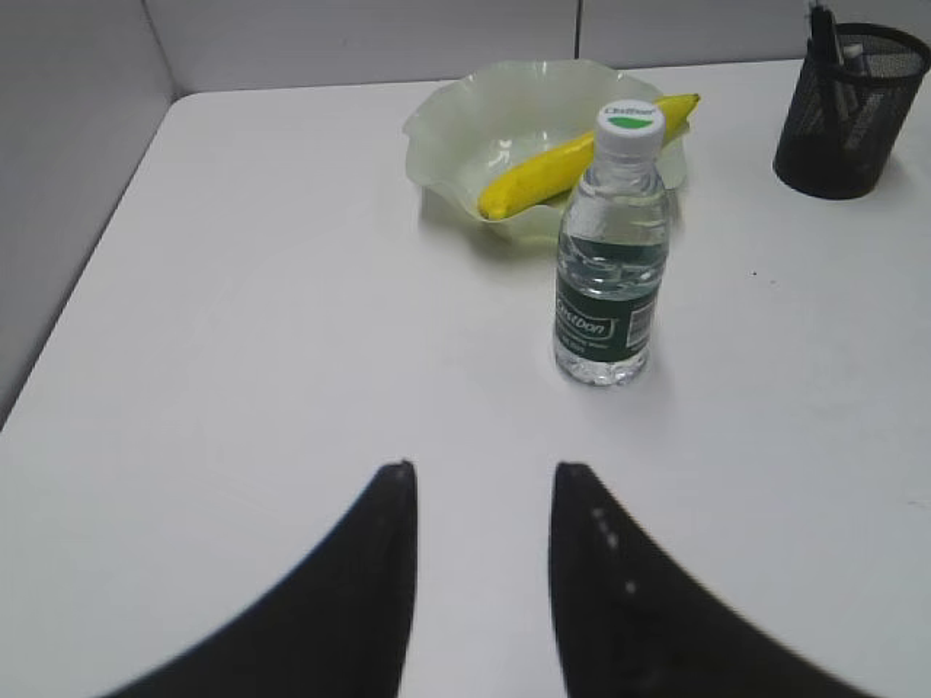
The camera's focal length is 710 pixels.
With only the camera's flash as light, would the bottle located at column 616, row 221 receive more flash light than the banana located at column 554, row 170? yes
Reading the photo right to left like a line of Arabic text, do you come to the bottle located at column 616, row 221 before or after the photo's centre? before
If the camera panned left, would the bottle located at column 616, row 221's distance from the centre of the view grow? yes
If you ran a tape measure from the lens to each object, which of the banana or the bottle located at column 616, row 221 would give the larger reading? the banana
